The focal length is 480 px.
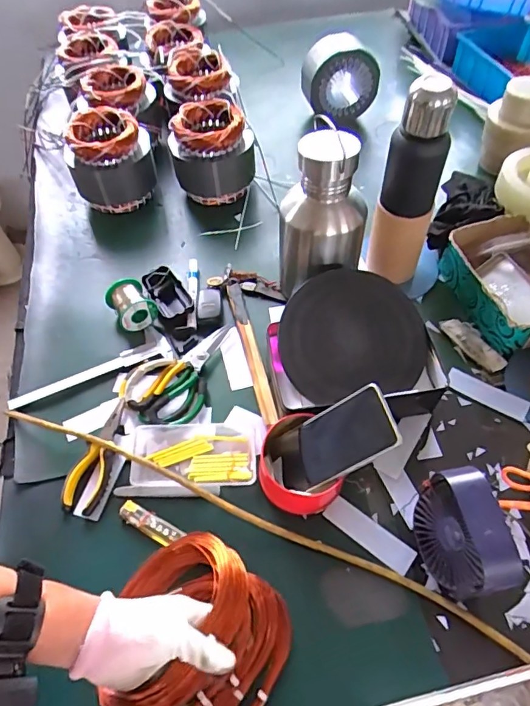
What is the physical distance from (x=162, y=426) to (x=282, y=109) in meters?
0.96

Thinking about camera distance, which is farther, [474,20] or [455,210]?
[474,20]

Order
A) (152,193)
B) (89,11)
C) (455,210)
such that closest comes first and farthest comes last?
(455,210) → (152,193) → (89,11)

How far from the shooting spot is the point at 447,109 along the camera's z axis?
593 mm

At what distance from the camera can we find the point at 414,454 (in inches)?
24.96

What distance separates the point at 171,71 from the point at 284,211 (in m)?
0.50

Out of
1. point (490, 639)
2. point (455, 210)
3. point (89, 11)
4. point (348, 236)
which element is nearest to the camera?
point (490, 639)

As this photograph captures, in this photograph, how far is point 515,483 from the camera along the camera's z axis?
569mm

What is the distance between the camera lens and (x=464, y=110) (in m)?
1.06

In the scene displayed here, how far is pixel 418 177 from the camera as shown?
2.145 ft

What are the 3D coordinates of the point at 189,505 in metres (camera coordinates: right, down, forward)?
(-0.092, 0.187, 0.594)

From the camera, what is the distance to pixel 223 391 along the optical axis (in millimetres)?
711

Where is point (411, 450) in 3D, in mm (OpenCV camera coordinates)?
(191, 128, 635)

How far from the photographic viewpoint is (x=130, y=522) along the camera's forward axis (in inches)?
22.84

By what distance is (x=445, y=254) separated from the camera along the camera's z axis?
2.611 feet

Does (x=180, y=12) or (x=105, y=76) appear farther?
(x=180, y=12)

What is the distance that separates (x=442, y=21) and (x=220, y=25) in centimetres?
56.1

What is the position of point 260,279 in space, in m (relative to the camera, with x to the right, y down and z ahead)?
(-0.008, -0.122, 0.809)

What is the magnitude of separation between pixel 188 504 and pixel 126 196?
2.006 ft

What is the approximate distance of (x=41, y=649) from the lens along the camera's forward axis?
1.261 ft

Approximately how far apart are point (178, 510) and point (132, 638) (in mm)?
195

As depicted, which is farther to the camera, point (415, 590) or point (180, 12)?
point (180, 12)

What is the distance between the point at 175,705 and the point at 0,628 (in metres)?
0.19
